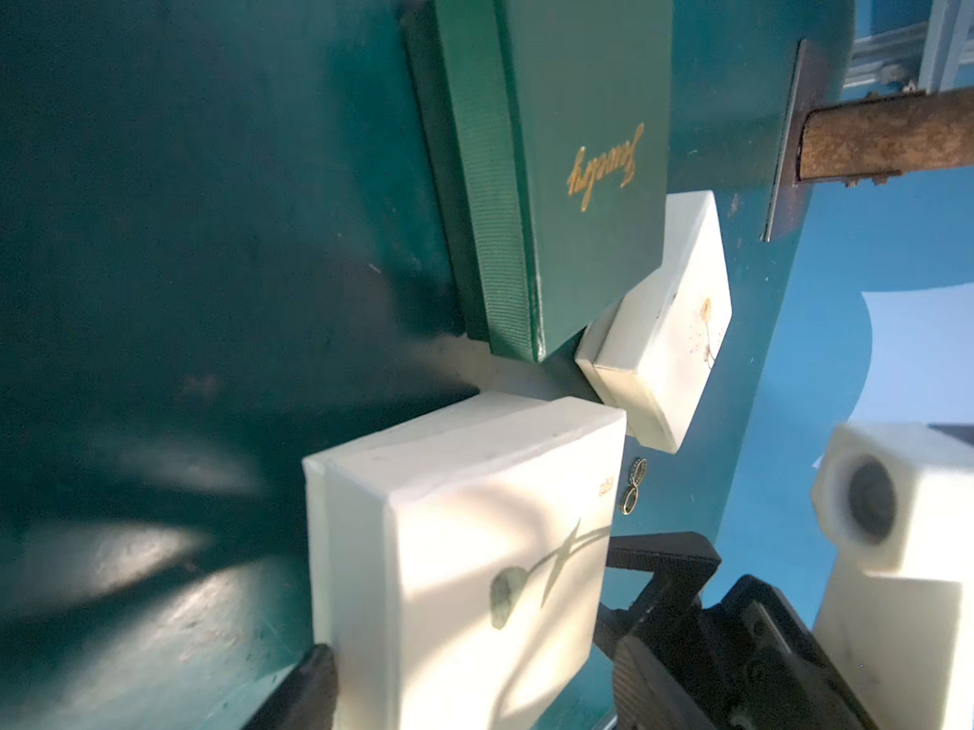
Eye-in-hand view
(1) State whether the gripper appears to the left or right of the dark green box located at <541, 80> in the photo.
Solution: left
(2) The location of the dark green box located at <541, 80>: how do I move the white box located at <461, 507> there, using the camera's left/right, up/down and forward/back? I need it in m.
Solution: 0.018 to the right, 0.089 up, 0.004 forward
